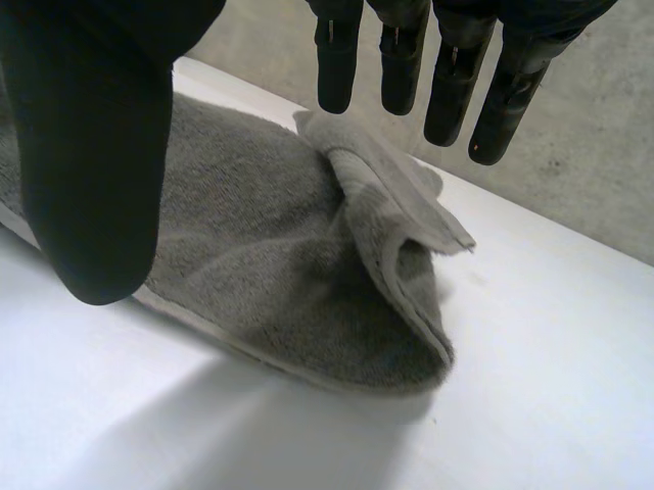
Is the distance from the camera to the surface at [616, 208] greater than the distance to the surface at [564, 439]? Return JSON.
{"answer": true}
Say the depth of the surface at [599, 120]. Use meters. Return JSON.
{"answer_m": 0.544}
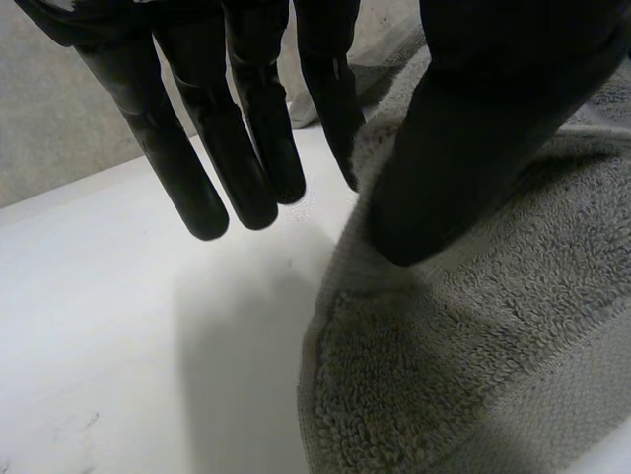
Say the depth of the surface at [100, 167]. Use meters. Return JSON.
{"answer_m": 0.625}
